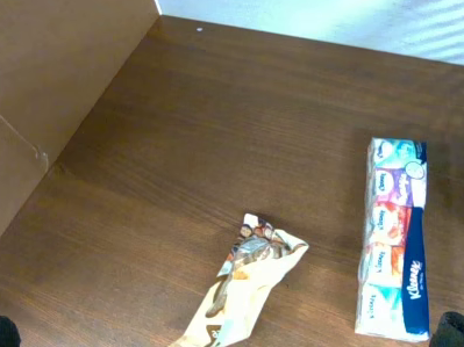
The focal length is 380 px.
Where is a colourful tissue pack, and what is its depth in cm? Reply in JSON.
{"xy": [394, 297], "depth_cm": 43.1}
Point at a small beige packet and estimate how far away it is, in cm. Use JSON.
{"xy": [268, 251], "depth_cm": 48.0}
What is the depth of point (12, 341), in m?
0.10
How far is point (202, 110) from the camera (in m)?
0.68
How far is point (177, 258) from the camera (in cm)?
55.5
